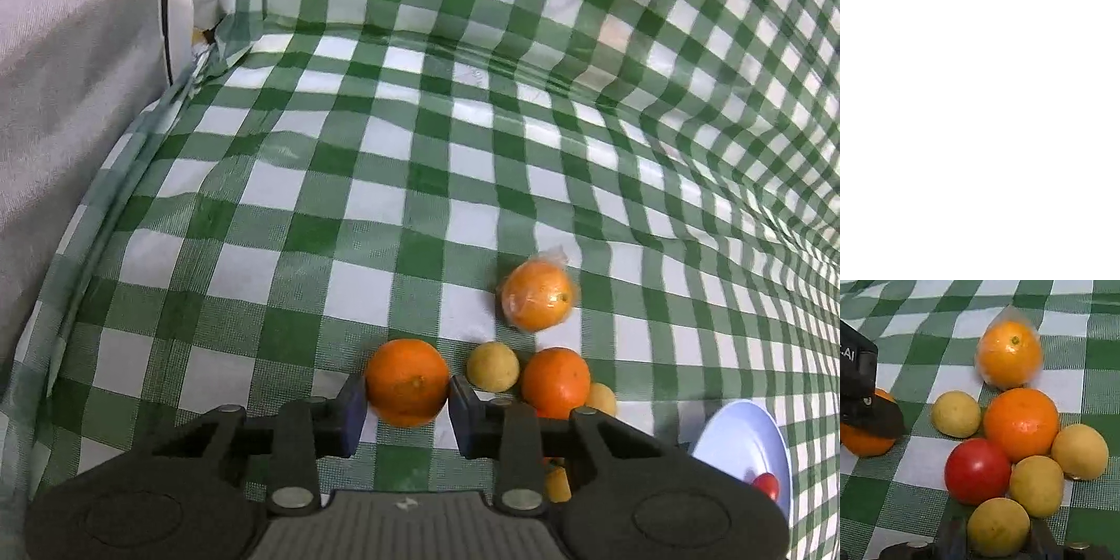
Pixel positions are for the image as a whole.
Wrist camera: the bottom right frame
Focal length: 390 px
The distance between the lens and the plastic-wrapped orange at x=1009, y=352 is 21 centimetres.
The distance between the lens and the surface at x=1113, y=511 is 17 centimetres.
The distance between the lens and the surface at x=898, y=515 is 19 centimetres.
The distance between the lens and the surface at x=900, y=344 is 28 centimetres.
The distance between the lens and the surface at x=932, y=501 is 19 centimetres.
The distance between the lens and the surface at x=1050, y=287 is 30 centimetres.
